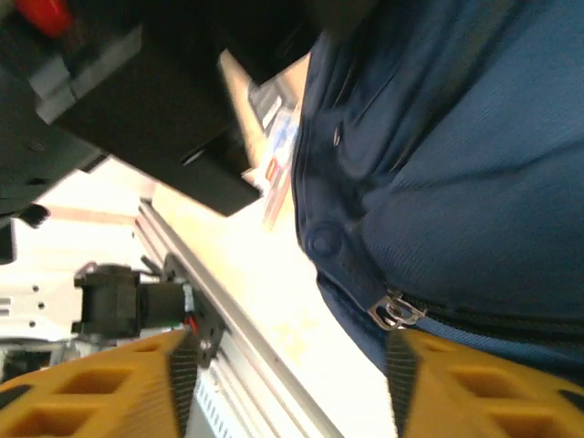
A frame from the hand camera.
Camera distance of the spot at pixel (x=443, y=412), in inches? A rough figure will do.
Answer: That's 3 in.
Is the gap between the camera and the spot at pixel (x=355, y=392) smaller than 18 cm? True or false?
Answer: False.
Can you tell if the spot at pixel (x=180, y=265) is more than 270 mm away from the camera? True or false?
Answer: True.
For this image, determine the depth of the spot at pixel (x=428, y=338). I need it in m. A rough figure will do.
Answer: 0.08 m from the camera.
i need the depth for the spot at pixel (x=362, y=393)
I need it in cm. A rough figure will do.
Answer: About 27 cm.
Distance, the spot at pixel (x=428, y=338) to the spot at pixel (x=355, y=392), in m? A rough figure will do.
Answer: About 0.22 m, straight-line.
